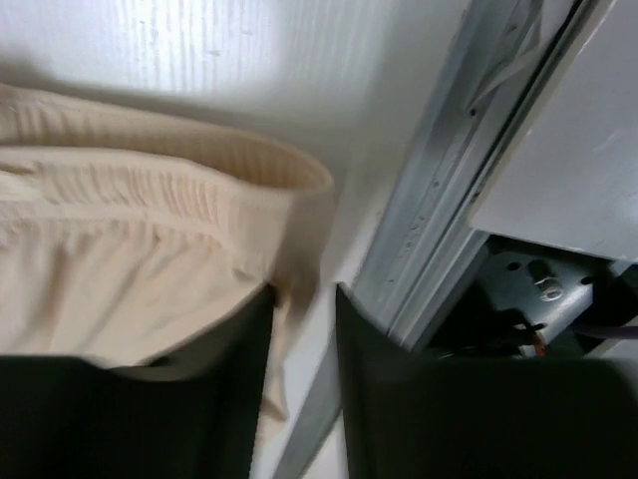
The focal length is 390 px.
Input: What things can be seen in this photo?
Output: A piece of cream fabric with a gathered band, a pale flat surface, a grey metal rail, a light panel, some dark hardware and two gripper fingers are in view.
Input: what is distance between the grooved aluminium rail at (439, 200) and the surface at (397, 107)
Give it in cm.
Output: 5.7 cm
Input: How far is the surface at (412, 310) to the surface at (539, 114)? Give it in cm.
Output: 13.4 cm
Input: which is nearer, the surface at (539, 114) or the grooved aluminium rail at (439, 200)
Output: the surface at (539, 114)
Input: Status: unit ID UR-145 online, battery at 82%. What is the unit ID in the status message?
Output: The unit ID is UR-145.
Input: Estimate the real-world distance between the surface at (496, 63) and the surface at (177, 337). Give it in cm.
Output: 19.4 cm
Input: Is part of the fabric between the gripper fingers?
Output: Yes, it looks that way.
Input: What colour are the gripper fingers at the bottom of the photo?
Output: The gripper fingers are black.
